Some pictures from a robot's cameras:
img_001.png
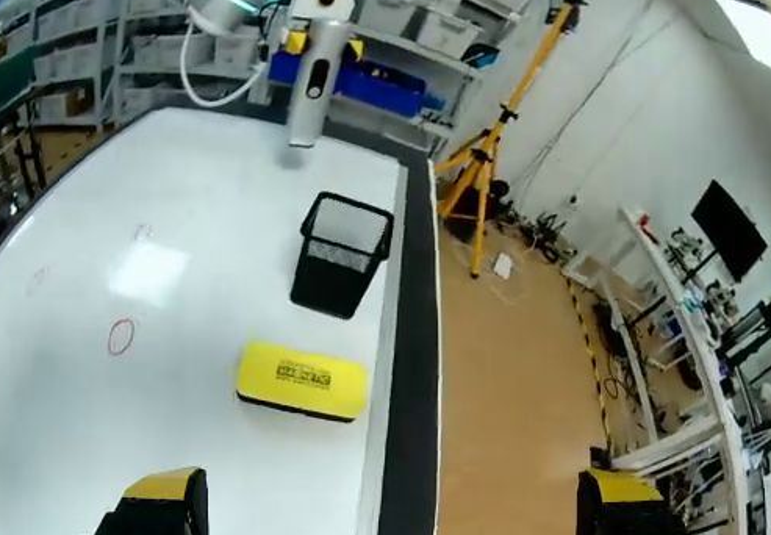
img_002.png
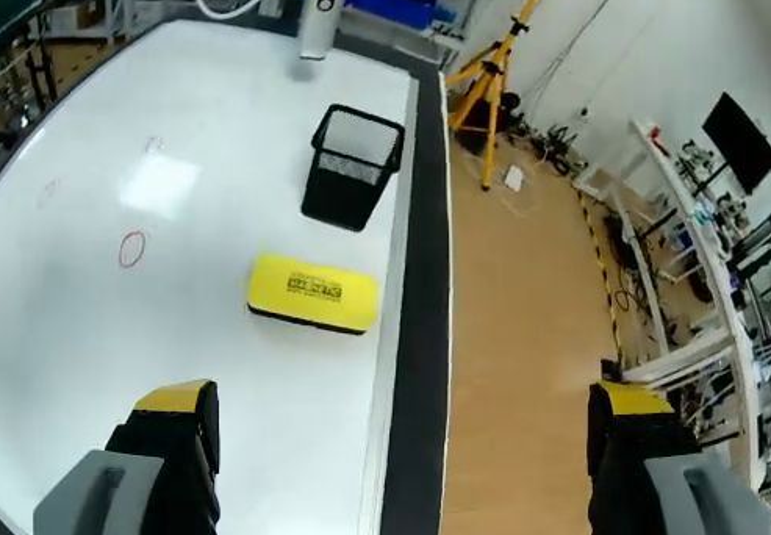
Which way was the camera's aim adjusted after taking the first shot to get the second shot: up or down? down
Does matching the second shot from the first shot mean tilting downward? yes
